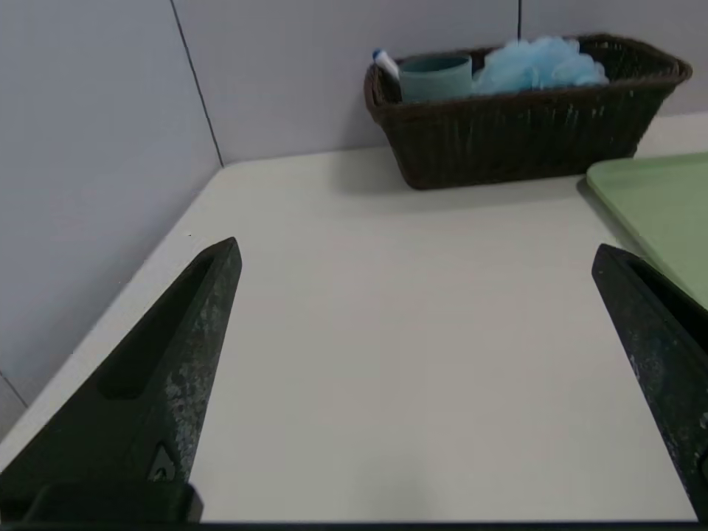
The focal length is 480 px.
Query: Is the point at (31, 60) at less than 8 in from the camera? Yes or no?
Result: No.
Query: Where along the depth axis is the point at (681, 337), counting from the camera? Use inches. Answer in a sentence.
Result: The camera is 3.3 in from the point at (681, 337).
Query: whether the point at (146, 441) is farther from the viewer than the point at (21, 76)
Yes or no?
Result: No.
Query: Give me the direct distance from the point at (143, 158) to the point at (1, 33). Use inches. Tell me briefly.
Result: Roughly 6.7 in.
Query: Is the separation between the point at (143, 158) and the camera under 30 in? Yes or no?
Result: Yes.
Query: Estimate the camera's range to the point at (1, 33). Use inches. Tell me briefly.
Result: Close to 13.8 in.
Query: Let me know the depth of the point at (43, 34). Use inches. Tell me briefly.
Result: About 15.1 in.
